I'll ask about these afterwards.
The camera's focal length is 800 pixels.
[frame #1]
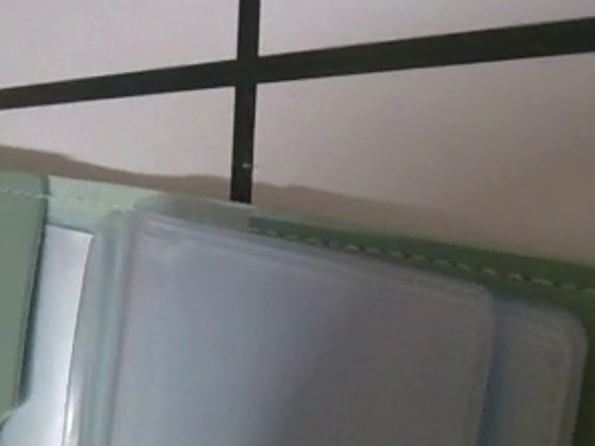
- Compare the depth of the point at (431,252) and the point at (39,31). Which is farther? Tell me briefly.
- The point at (39,31) is further.
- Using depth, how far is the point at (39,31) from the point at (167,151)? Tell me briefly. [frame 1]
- About 39 mm, straight-line.
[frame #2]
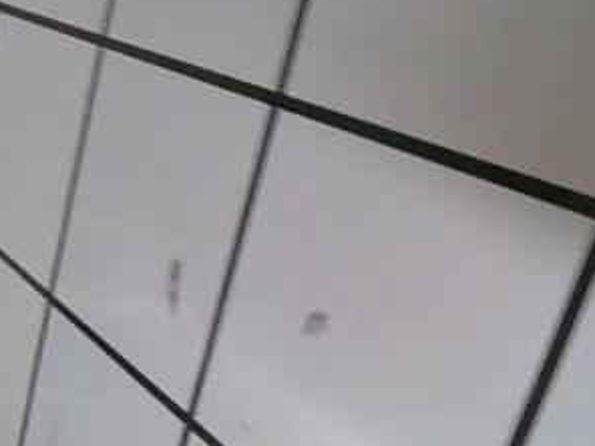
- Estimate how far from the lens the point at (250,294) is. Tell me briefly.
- Maybe 225 mm.
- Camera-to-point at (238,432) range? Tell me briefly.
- About 224 mm.
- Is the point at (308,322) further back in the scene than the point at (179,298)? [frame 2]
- no
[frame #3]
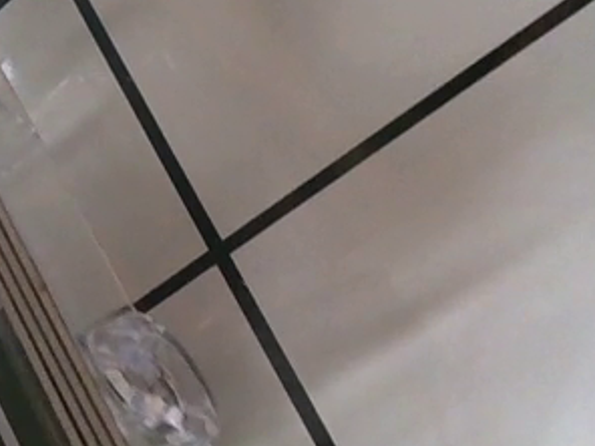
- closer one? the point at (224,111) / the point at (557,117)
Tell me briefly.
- Closer: the point at (557,117)
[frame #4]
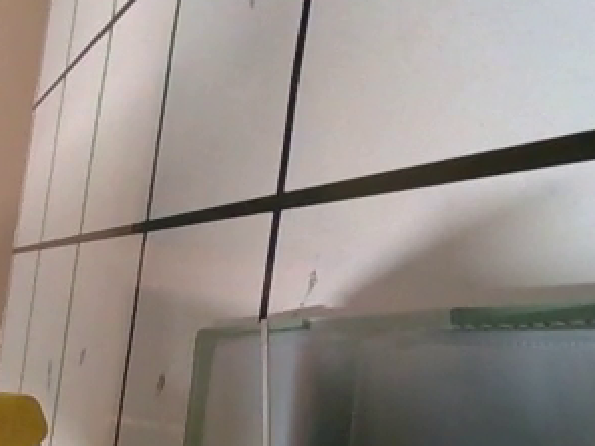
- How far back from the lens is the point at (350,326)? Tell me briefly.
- Roughly 136 mm.
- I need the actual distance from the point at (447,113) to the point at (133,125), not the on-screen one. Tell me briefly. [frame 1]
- That's roughly 53 mm.
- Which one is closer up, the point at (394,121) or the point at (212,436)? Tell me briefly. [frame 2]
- That's the point at (394,121).
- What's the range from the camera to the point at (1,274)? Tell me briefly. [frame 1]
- Roughly 137 mm.
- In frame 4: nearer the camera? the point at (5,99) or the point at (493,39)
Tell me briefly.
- The point at (493,39) sits closer.
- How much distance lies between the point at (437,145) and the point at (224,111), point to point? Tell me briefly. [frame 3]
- I get 52 mm.
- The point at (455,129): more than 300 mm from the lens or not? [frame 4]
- no
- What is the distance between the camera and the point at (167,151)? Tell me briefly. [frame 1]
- About 126 mm.
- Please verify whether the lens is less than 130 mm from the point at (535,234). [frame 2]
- no
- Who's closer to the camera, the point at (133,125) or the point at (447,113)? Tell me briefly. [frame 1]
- The nearer one is the point at (447,113).
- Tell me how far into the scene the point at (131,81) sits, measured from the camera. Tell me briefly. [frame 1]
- 131 mm or so.
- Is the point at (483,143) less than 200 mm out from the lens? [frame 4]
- yes
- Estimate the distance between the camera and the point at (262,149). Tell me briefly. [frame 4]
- 194 mm, roughly.
